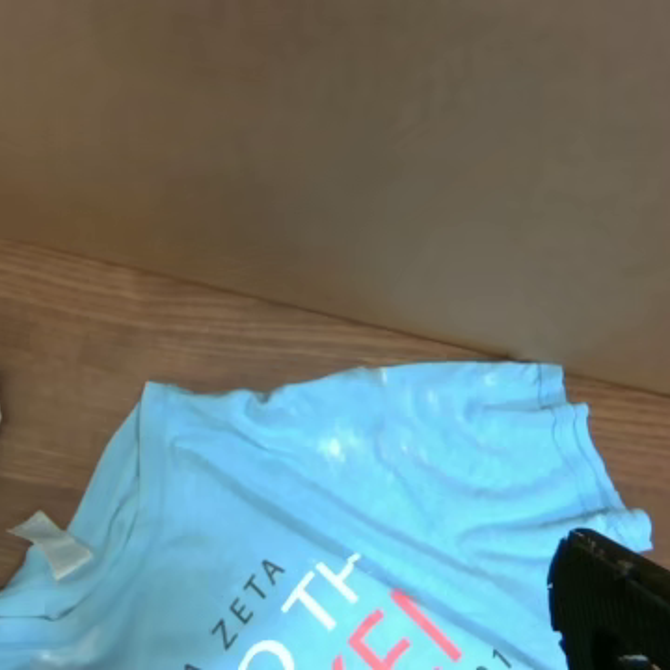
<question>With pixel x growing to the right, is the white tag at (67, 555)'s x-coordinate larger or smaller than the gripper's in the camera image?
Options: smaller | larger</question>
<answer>smaller</answer>
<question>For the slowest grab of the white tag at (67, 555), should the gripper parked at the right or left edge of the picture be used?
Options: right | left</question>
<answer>right</answer>
